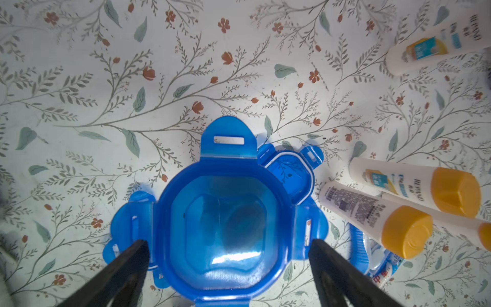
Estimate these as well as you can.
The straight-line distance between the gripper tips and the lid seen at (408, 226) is 15.7 cm.
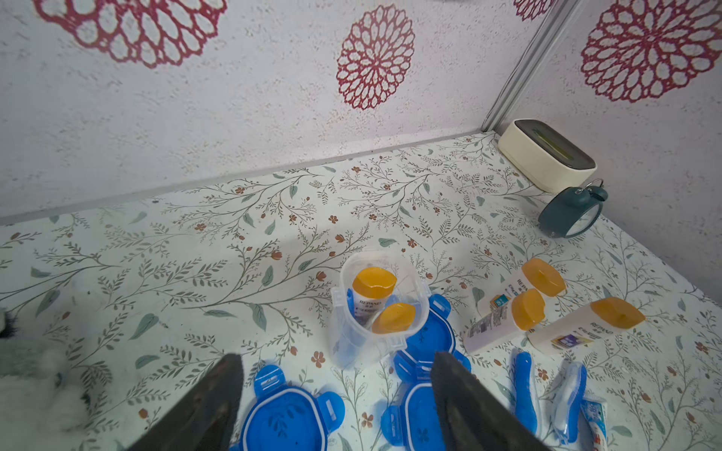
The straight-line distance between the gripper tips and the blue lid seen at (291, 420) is 22.9 cm.
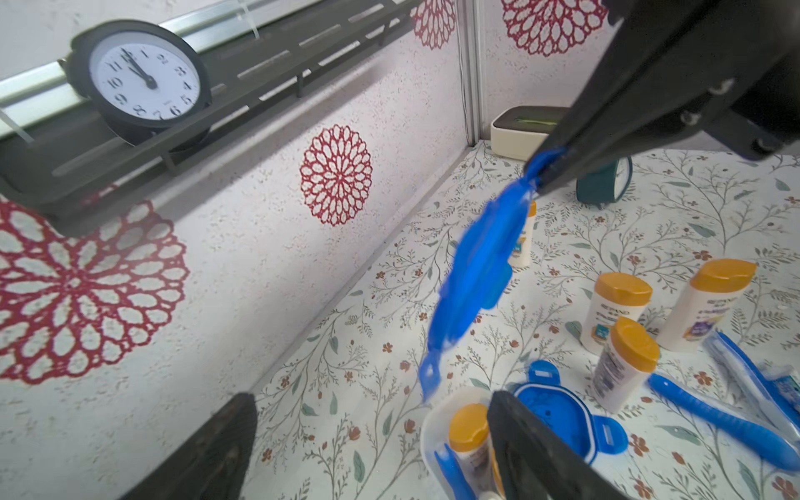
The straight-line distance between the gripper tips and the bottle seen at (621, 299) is 30.9 cm.
